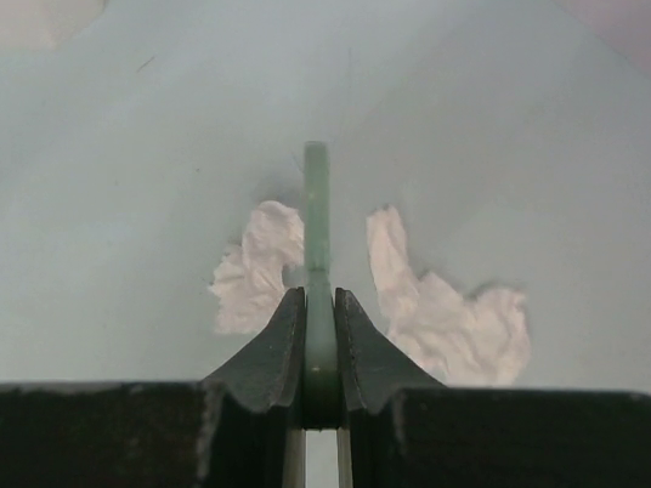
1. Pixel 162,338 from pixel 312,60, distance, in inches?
11.9 inches
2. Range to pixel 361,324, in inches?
4.3 inches
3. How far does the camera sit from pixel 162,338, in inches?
15.2 inches
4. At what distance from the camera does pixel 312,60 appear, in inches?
18.7 inches
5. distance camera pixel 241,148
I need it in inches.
17.3 inches
